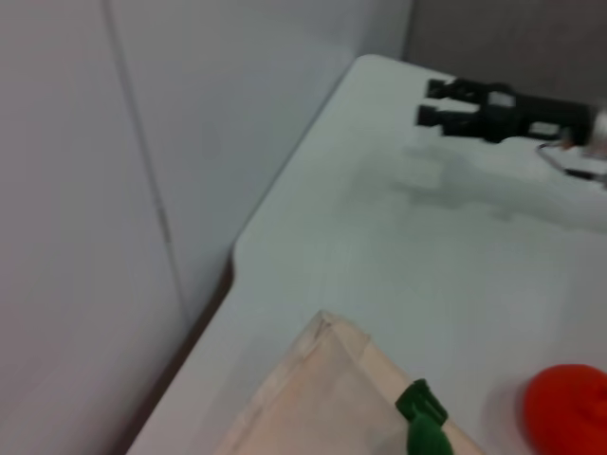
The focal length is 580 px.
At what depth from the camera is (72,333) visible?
0.38 metres

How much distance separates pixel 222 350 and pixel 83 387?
138 mm

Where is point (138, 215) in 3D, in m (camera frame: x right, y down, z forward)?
(-0.108, -0.010, 0.395)

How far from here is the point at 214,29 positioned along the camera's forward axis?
402mm

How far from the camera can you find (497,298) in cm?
56.3

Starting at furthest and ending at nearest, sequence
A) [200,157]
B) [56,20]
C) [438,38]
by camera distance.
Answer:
[438,38] → [200,157] → [56,20]

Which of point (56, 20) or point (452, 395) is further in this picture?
point (452, 395)

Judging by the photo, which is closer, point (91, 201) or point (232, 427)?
point (91, 201)

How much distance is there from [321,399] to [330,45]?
38.8 cm

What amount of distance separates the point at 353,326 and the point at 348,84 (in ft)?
1.15

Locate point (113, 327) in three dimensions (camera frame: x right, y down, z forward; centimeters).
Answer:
(-13.3, 7.1, 42.0)

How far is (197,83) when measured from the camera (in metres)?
0.41

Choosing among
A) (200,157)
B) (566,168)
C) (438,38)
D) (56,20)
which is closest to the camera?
(56,20)

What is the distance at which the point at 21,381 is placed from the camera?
0.34 metres

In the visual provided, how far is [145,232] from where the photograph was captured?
1.353 ft

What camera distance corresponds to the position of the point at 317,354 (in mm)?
520

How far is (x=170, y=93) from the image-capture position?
0.38 meters

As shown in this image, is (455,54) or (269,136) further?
(455,54)

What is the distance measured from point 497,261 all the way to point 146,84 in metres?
0.40

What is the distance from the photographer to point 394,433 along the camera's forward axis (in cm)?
47.9

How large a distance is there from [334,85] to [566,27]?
420mm

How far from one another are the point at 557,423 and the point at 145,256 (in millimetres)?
346

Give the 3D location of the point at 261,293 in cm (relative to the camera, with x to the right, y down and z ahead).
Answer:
(-3.5, 6.2, 56.0)
